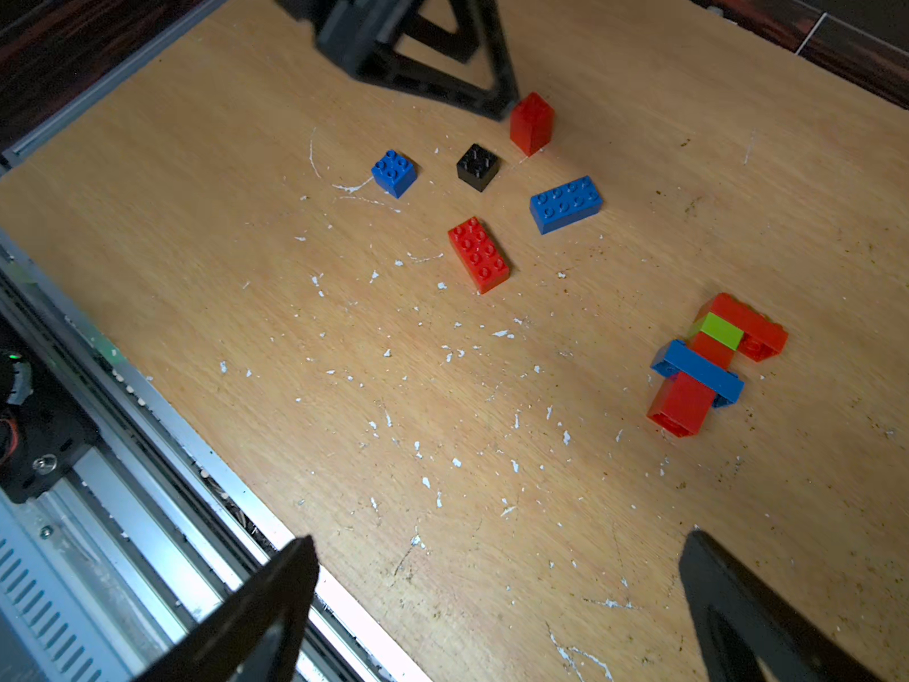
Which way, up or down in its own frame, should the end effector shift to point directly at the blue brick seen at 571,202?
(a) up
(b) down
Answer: a
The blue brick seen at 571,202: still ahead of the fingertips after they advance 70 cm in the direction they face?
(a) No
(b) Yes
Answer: a
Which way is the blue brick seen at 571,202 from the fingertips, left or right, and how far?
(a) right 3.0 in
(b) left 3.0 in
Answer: a
